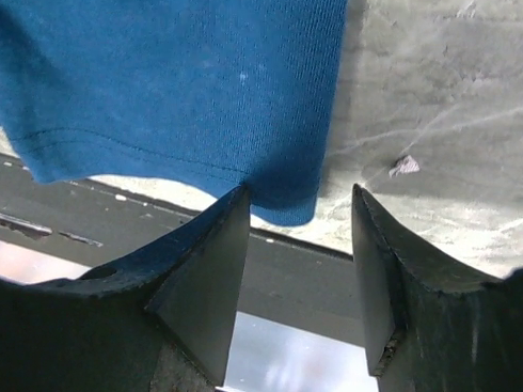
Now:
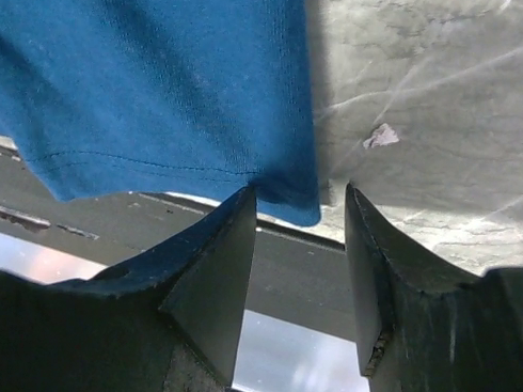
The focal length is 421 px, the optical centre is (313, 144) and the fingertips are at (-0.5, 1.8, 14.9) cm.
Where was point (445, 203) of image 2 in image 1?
[453, 223]
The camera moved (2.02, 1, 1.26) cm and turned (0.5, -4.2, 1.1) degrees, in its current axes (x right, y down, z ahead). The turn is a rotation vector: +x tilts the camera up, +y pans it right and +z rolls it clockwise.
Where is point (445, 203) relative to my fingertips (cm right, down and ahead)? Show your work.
In image 1: (453, 223)
Lens distortion: small
Without the rotation = (453, 223) rotated by (-0.5, 4.2, -1.1) degrees = (490, 226)
Disparity in x = 490 - 445 = 45 px
Pixels from centre = 490 - 313 = 177 px
Depth = (focal length * move right - pixels from centre * move ahead) / disparity = (421 * 2.02 - 177 * 1.26) / 45 = (850.42 - 223.02) / 45 = 627.4 / 45 = 13.9 cm
Right of the camera = (x - centre x) * depth / focal length = (445 - 313) * 13.9 / 421 = 4.4 cm
Down from the camera = (y - centre y) * depth / focal length = (203 - 144) * 13.9 / 421 = 1.9 cm
From the fingertips = (right, down, depth) - fingertips = (4.4, 1.9, 13.9) - (-0.5, 1.8, 14.9) = (4.9, 0.1, -1.0) cm
Would the fingertips close on that exact spot? maybe
